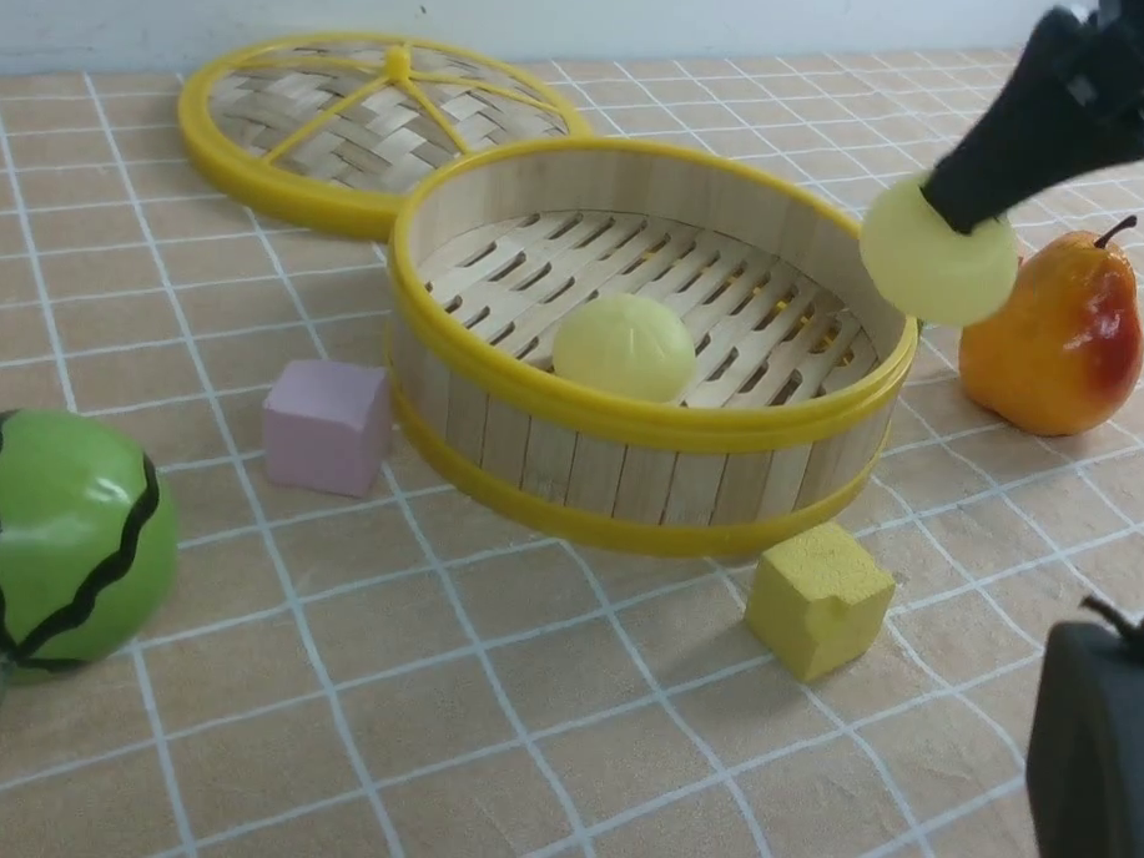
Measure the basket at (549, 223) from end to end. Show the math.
Actual span ≈ 19.2 cm
Edges: (398, 312), (901, 384)
Apparent span = √((901 - 398)² + (384 - 312)²) = 508 px
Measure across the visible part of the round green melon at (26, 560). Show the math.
Actual span ≈ 7.3 cm
Edges: (26, 409), (26, 679)
Apparent span = 679 - 409 = 270 px
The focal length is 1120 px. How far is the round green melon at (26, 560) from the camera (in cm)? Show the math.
Depth = focal length × actual span / apparent span = 1120 × 7.3 / 270 = 30.3 cm
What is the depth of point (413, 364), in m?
0.424
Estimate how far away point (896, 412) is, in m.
0.540
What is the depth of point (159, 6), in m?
0.642
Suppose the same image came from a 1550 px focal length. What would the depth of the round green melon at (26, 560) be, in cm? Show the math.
Depth = focal length × actual span / apparent span = 1550 × 7.3 / 270 = 41.9 cm
